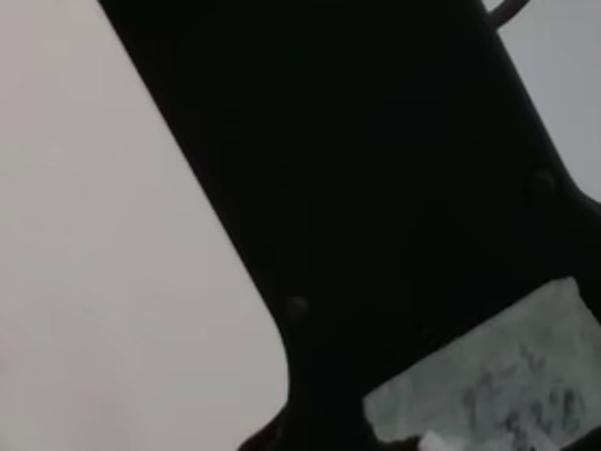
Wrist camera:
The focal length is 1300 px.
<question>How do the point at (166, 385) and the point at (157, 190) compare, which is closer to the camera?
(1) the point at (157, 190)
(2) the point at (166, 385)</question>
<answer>(2)</answer>
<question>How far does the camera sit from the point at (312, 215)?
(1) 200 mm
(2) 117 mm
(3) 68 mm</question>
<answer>(2)</answer>
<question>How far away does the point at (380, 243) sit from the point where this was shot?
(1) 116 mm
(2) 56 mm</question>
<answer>(1)</answer>
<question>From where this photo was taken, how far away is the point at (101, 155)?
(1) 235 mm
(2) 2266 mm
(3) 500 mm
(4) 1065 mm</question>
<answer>(3)</answer>
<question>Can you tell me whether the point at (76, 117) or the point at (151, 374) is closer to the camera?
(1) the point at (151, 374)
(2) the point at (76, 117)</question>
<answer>(1)</answer>
